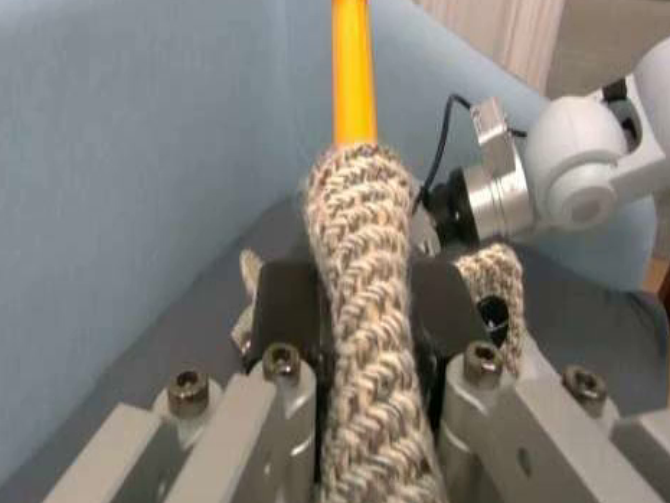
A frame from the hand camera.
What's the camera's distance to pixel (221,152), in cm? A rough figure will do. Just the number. 73
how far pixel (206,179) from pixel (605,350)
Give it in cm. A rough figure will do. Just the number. 58
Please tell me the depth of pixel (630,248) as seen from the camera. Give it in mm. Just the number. 647
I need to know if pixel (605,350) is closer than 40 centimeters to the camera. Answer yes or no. No.
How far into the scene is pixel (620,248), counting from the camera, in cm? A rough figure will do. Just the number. 65
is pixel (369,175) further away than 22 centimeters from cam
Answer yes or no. No.
